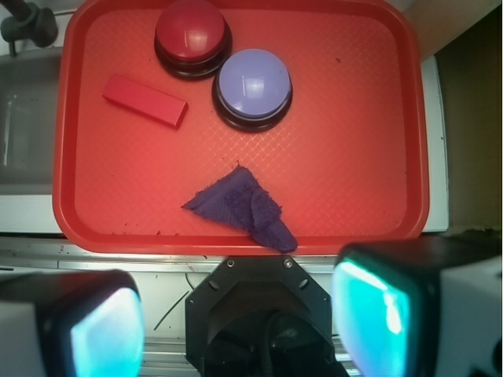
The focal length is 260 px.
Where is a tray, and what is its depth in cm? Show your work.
Location: (361, 181)
Edges: (56, 127), (425, 127)
Size in pixels = 425 − 56 = 369 px
Physical size ≈ 40.3 cm
Depth = focal length × physical size / size in pixels = 260 × 40.3 / 369 = 28.4 cm
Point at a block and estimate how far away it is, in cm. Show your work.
Location: (145, 101)
Edges: (106, 84), (183, 116)
Size in pixels = √((183 − 106)² + (116 − 84)²) = 83 px
Physical size ≈ 9.0 cm
Depth = focal length × physical size / size in pixels = 260 × 9.0 / 83 = 28.2 cm
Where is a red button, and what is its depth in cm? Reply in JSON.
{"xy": [190, 35], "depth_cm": 25.4}
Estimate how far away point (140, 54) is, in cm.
28.3
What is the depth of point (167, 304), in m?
0.275
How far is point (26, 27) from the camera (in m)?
0.263
